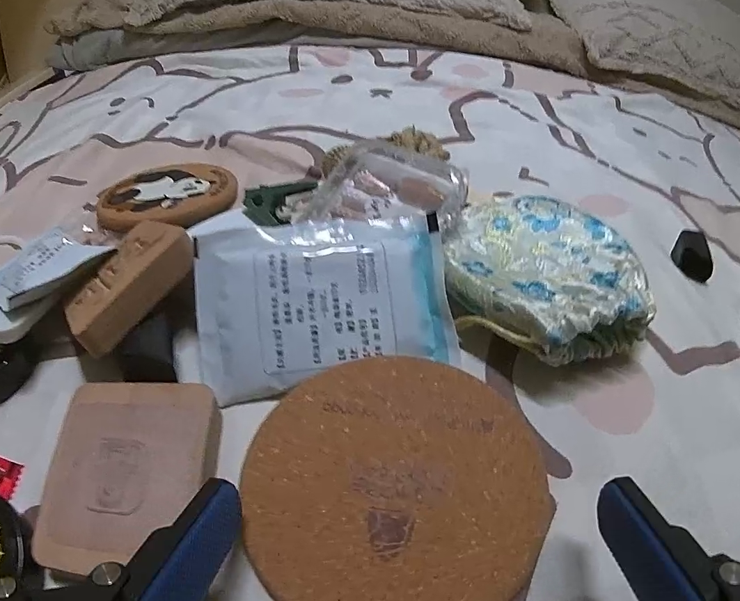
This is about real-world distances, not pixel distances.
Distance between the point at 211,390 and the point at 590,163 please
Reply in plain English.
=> Taking depth into account, the point at 211,390 and the point at 590,163 are 12.9 in apart.
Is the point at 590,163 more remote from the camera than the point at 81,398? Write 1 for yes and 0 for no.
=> 1
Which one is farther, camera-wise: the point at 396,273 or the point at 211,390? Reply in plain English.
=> Of the pair the point at 396,273 and the point at 211,390, the one farther out is the point at 396,273.
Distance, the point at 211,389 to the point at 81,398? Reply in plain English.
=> The segment joining the point at 211,389 and the point at 81,398 has a length of 2.2 in.
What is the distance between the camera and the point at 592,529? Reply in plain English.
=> By my estimate, the point at 592,529 is 4.4 in from the camera.
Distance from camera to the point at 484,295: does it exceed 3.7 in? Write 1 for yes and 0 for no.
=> 1
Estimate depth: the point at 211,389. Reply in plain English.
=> By my estimate, the point at 211,389 is 5.6 in from the camera.
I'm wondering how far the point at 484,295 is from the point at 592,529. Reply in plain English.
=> Going straight from the point at 592,529 to the point at 484,295 covers 3.8 in.
